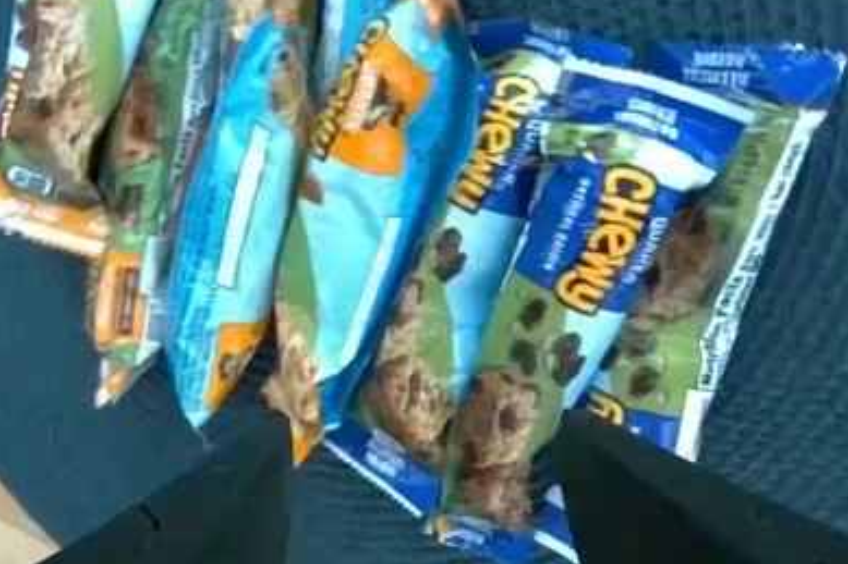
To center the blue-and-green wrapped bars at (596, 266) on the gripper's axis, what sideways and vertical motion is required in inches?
Jog 1.5 inches to the right and 0.5 inches up.
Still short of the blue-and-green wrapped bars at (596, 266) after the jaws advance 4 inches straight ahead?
no
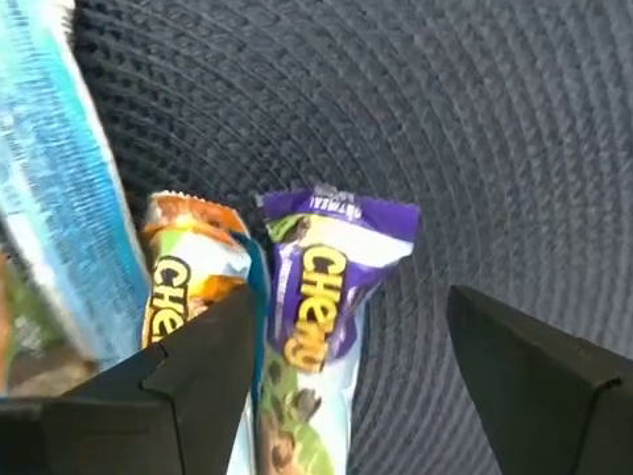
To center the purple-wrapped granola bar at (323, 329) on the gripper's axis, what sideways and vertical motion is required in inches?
Jog 0.4 inches to the left and 0.2 inches down.
